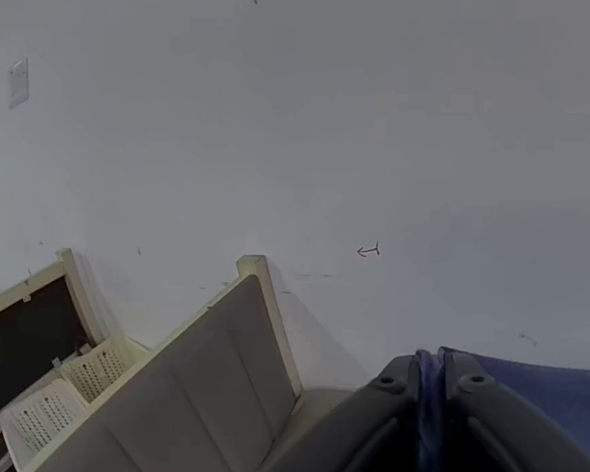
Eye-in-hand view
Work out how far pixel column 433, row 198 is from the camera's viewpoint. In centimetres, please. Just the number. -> 68.2
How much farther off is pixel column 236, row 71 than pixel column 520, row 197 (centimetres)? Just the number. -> 18.0
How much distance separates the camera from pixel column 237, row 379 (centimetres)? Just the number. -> 76.7
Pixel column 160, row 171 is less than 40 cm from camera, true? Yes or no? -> no
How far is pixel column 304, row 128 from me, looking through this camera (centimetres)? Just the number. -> 75.2
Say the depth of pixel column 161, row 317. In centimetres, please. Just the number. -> 121.2
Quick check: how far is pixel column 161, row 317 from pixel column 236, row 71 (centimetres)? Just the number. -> 79.3
